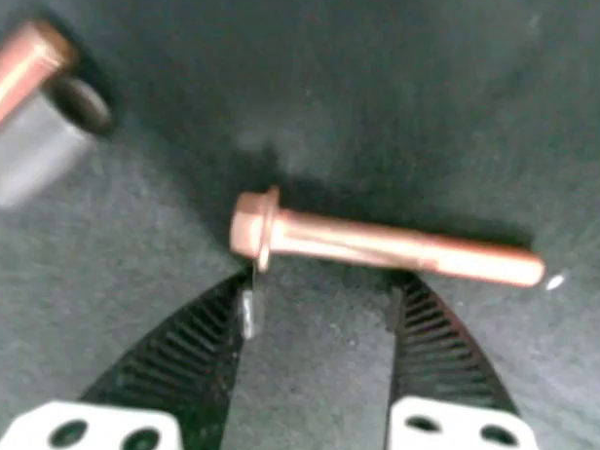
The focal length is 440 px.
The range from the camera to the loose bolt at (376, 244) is 0.115 m.
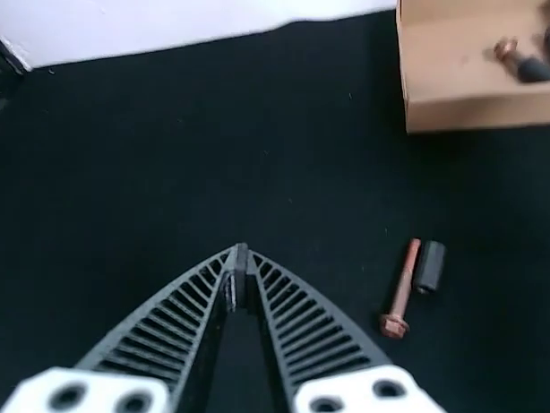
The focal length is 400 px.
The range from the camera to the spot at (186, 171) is 0.393 m.
